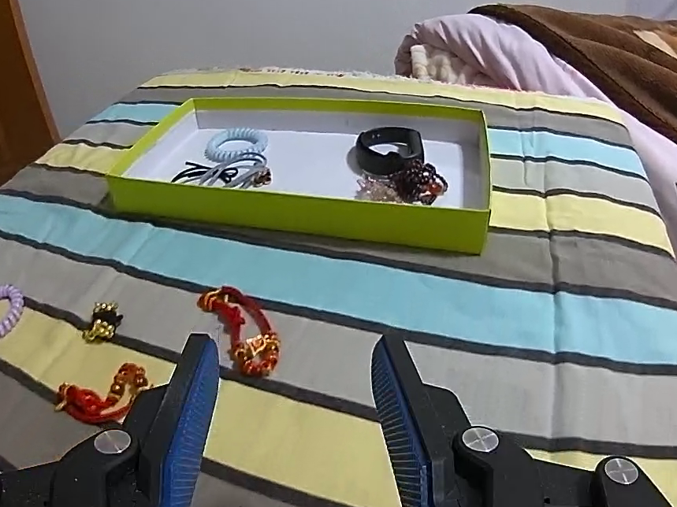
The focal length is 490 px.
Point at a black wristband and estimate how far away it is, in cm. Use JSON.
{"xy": [393, 162], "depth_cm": 35.6}
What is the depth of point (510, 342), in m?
0.235
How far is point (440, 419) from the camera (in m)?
0.085
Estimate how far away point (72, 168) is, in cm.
44.2
